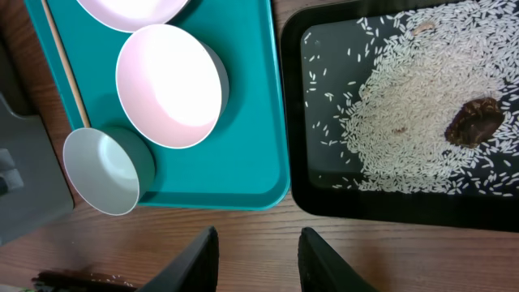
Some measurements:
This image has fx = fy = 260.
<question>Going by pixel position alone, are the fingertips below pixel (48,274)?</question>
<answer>no</answer>
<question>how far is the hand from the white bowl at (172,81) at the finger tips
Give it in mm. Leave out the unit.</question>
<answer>246</answer>
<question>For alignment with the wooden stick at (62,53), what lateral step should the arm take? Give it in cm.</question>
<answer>left: 26</answer>
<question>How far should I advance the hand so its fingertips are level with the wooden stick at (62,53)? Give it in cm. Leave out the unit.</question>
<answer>29</answer>
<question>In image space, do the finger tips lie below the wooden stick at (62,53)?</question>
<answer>yes</answer>
